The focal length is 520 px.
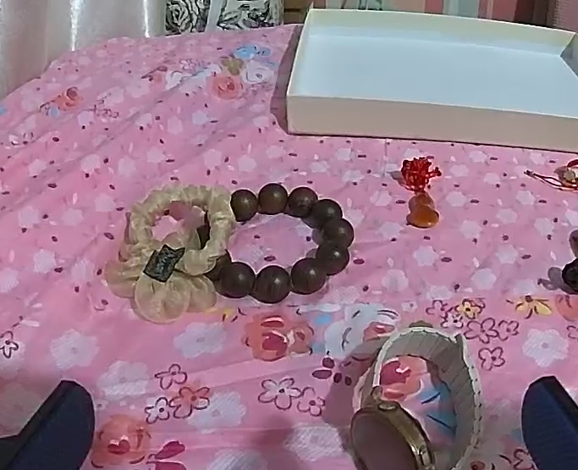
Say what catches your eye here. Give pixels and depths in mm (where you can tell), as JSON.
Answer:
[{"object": "white band", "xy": [415, 416]}, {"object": "red-knotted amber charm", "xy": [421, 202], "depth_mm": 340}, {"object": "cream scrunchie", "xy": [170, 254], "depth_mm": 291}, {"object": "white tray", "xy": [475, 118], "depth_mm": 388}, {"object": "brown wooden bead bracelet", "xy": [289, 246]}]

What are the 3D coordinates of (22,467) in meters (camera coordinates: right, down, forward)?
(-0.046, 0.040, 0.076)

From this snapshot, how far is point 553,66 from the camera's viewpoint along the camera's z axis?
1.744ft

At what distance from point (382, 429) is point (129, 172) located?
269 millimetres

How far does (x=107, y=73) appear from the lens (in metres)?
0.524

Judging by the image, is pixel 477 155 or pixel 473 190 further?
pixel 477 155

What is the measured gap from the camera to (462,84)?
49.0 cm

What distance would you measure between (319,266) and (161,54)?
390 millimetres

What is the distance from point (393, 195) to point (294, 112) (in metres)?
0.109

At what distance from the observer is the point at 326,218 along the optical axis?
0.323 m

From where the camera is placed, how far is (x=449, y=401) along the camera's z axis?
0.231m

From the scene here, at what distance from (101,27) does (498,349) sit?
0.650 meters

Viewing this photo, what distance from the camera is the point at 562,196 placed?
351 millimetres

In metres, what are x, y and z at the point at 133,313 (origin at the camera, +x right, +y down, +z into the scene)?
(-0.086, 0.043, 0.280)

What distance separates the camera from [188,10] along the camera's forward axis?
31.37 inches

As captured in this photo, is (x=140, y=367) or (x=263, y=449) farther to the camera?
(x=140, y=367)

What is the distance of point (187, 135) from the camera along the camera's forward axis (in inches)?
16.64

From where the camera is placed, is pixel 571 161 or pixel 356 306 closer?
pixel 356 306
